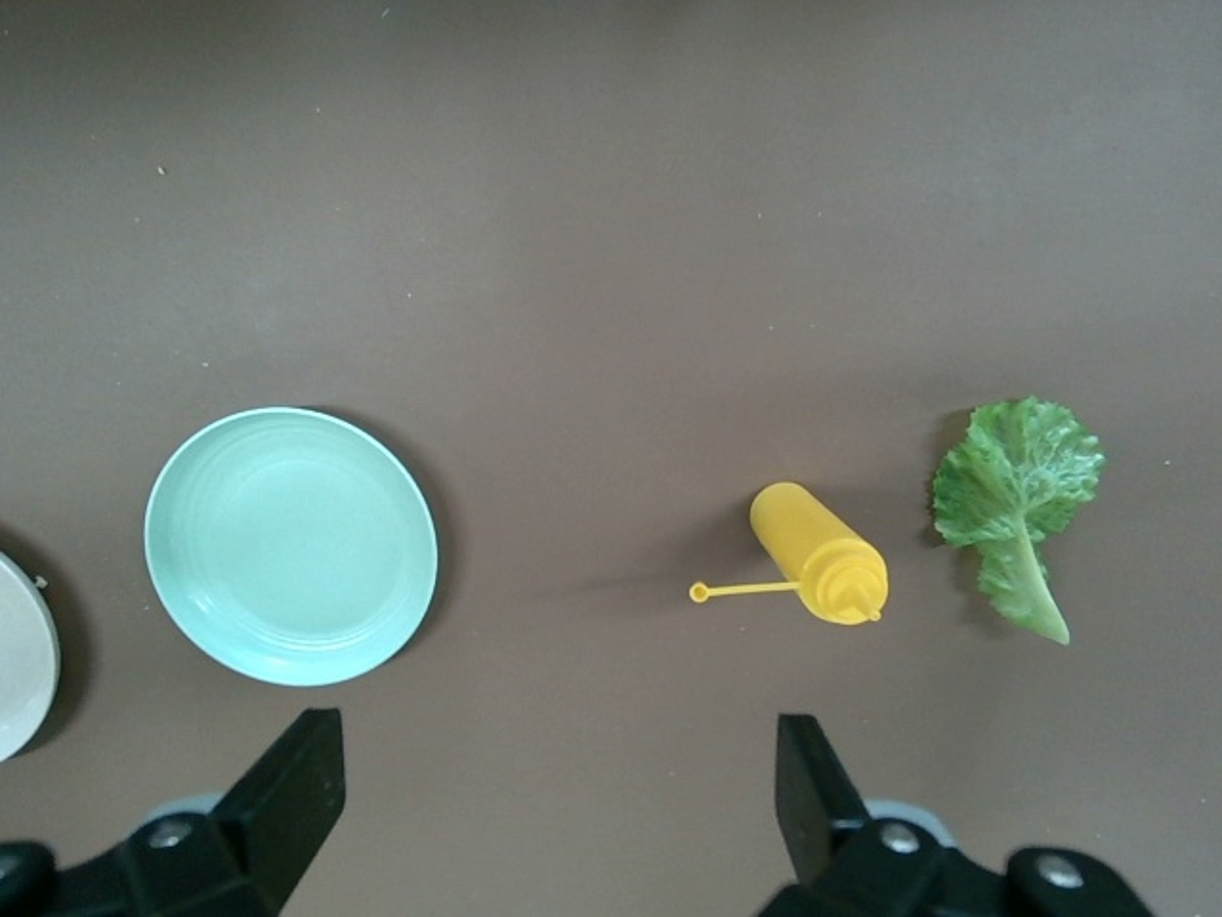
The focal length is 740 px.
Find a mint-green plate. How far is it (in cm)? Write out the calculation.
Location: (291, 535)
Opposite edges: (146, 546), (436, 546)
Size in pixels = 436 − 146 = 290 px
Physical size ≈ 19.7 cm
Depth = focal length × physical size ÷ size in pixels = 740 × 19.7 ÷ 290 = 50.3 cm
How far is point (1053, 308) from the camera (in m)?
0.50
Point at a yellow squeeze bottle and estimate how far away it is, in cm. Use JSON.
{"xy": [833, 568], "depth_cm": 38.4}
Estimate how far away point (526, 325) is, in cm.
49.9
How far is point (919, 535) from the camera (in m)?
0.54
